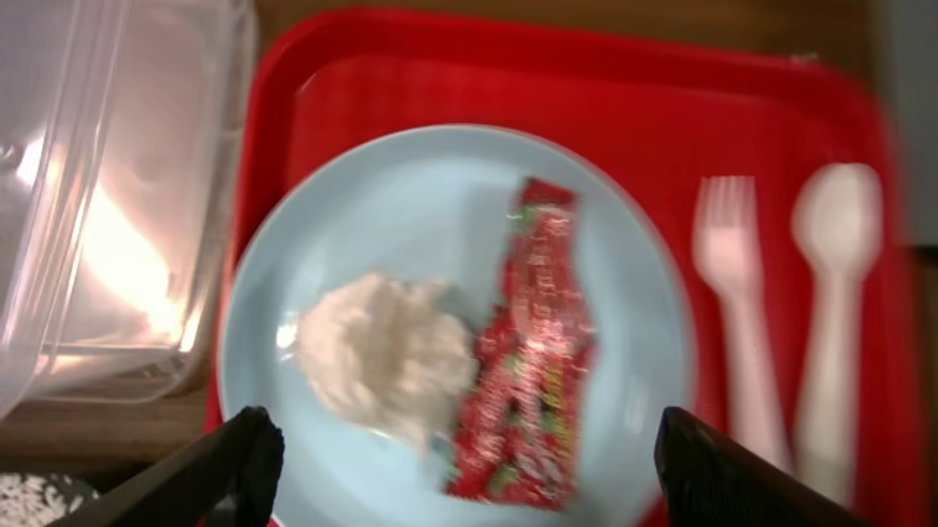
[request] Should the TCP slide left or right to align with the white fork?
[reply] Right.
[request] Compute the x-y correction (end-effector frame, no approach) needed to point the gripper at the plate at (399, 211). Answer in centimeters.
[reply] Left: 3.1 cm and up: 0.0 cm.
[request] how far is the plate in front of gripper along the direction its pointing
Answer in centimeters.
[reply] 13.0 cm.
